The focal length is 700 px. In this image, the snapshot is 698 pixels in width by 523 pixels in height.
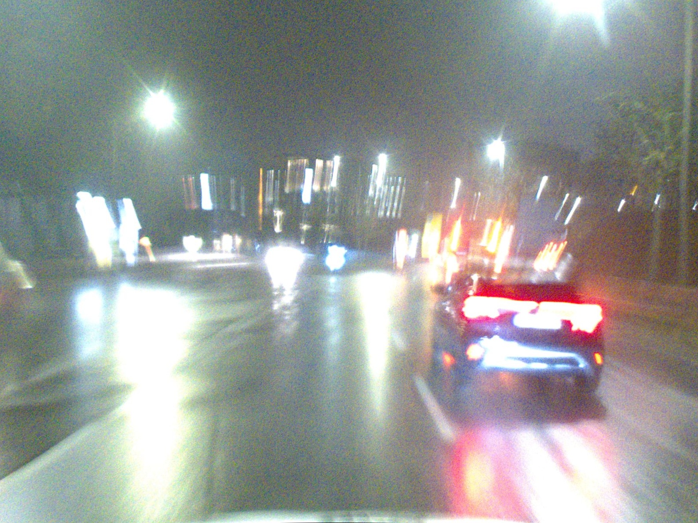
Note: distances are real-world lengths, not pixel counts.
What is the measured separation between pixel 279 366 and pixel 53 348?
386 cm

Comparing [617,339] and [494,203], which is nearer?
[617,339]

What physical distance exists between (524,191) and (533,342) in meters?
37.7

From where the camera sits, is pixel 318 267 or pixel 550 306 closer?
pixel 550 306

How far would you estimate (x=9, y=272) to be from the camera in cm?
1415

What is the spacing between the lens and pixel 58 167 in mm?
32372

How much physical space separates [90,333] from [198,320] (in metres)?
3.57

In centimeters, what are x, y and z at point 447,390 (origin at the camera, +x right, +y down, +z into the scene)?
(107, 133, 763)

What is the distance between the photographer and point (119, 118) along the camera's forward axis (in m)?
38.6

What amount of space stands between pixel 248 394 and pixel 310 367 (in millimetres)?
2302

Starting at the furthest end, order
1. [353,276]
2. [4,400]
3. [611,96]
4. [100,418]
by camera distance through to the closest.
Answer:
[353,276], [611,96], [4,400], [100,418]

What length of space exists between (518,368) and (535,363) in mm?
183

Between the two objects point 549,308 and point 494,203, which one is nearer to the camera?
point 549,308

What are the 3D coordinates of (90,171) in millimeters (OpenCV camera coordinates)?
(-12381, -4081, 33447)

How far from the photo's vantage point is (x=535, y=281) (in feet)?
24.9

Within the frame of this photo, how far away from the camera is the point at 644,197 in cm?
2063

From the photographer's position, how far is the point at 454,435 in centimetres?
648

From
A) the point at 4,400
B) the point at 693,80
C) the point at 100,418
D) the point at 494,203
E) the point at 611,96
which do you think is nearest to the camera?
the point at 100,418

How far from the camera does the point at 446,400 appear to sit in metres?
8.05

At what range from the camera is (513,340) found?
7.40m

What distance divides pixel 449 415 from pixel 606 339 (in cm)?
184

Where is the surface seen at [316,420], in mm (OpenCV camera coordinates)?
(-326, 1504, 7002)

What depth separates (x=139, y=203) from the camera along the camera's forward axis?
150ft
